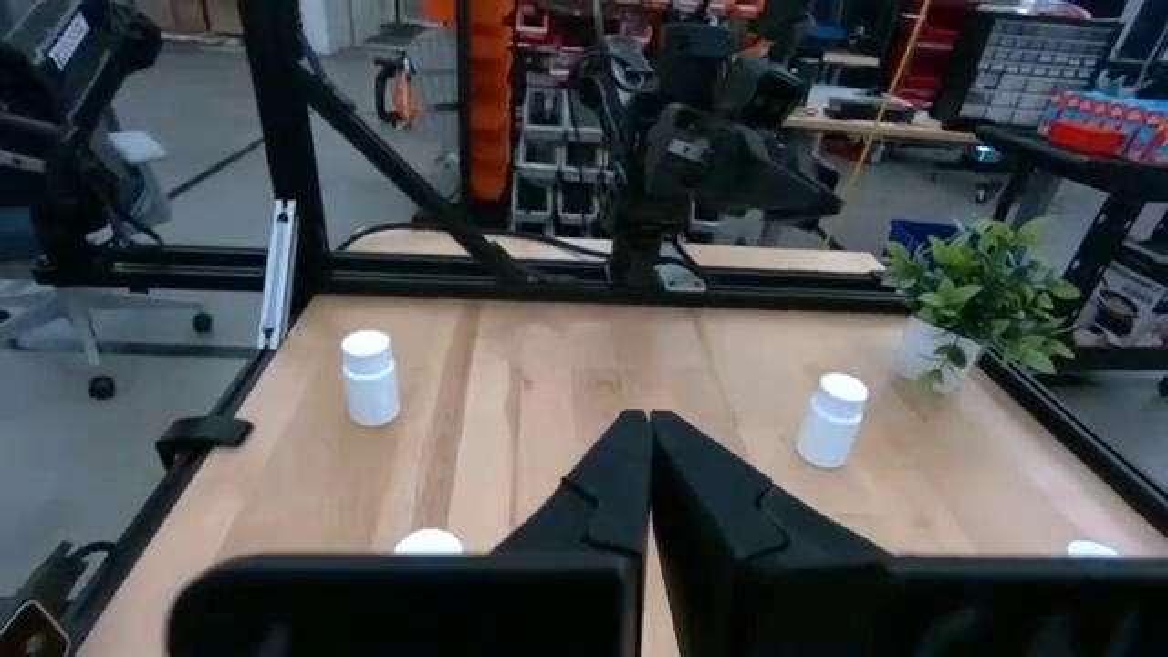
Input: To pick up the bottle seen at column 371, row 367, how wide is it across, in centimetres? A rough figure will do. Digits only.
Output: 4
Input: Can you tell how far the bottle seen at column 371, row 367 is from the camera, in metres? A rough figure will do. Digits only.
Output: 0.45
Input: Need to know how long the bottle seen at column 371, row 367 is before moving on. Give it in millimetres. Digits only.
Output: 78
